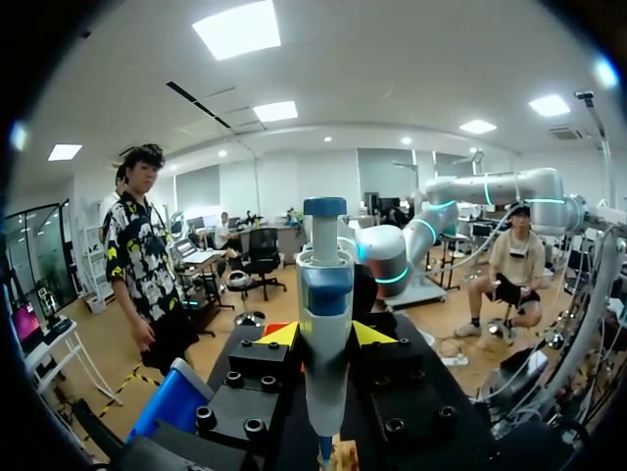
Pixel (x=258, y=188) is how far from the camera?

That's 5.06 m.

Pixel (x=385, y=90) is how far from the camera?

That's 2.10 m.

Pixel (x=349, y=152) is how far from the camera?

That's 5.02 m.

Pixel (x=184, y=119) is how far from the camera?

That's 2.05 m.

